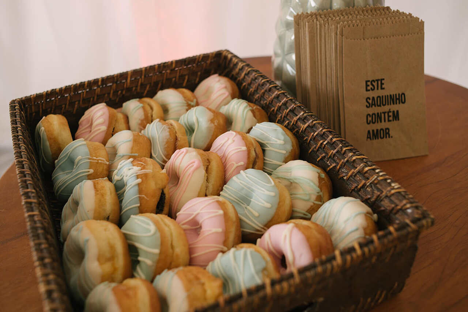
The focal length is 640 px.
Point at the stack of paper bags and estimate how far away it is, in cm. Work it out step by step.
Position in the image: (364, 76)
Opposite edges: (324, 11), (414, 155)
Apparent size = √((414 − 324)² + (155 − 11)²) = 170 px
Real size ≈ 17.9 cm
Depth = focal length × real size ÷ apparent size = 640 × 17.9 ÷ 170 = 67.4 cm
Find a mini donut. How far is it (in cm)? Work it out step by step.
Position in the image: (94, 257)
Opposite edges: (75, 298), (111, 223)
Apparent size = √((111 − 75)² + (298 − 223)²) = 83 px
Real size ≈ 6.5 cm
Depth = focal length × real size ÷ apparent size = 640 × 6.5 ÷ 83 = 50.1 cm
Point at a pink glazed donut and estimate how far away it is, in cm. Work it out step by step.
Position in the image: (296, 243)
Opposite edges: (257, 244), (331, 242)
Apparent size = √((331 − 257)² + (244 − 242)²) = 74 px
Real size ≈ 5.7 cm
Depth = focal length × real size ÷ apparent size = 640 × 5.7 ÷ 74 = 49.3 cm
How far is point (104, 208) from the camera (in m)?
0.551
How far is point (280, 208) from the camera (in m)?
0.550
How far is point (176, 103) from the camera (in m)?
0.729
